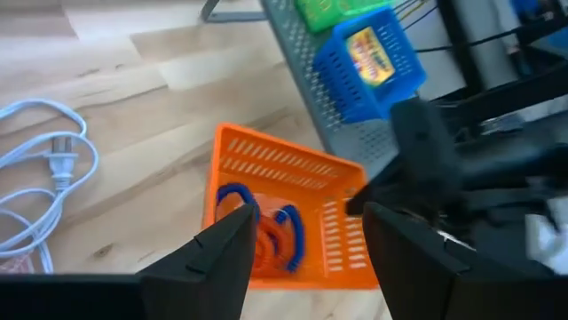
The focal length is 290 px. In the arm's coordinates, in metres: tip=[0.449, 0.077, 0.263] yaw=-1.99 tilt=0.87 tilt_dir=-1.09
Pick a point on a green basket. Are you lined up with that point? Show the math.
Green basket: at (324, 16)
Where the gripper would land if it went straight down: (151, 237)
Offset right in the image ≈ 0.129 m
Offset up in the image ≈ 0.256 m
Image right, in the arm's axes = (cos(yaw), sin(yaw)) = (cos(-1.99), sin(-1.99)) = (-0.407, -0.913)
Image up, in the arm's axes = (-sin(yaw), cos(yaw)) = (0.913, -0.407)
Move = offset right · image right + offset up · image up = 0.129 · (-0.407, -0.913) + 0.256 · (0.913, -0.407) = (0.181, -0.222) m
New position = tip + move = (0.449, 0.077) + (0.181, -0.222) = (0.630, -0.145) m
Distance to move = √(0.181² + (-0.222)²) = 0.286 m
Lined up (within 0.02 m)? 0.286 ≥ 0.02, so no
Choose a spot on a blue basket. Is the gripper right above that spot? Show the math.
Blue basket: at (364, 101)
Where the gripper would land if it went straight down: (151, 237)
Offset right in the image ≈ 0.165 m
Offset up in the image ≈ 0.144 m
Image right, in the arm's axes = (cos(yaw), sin(yaw)) = (cos(-1.99), sin(-1.99)) = (-0.407, -0.913)
Image up, in the arm's axes = (-sin(yaw), cos(yaw)) = (0.913, -0.407)
Move = offset right · image right + offset up · image up = 0.165 · (-0.407, -0.913) + 0.144 · (0.913, -0.407) = (0.064, -0.209) m
New position = tip + move = (0.449, 0.077) + (0.064, -0.209) = (0.513, -0.132) m
Distance to move = √(0.064² + (-0.209)²) = 0.219 m
Lined up (within 0.02 m)? 0.219 ≥ 0.02, so no
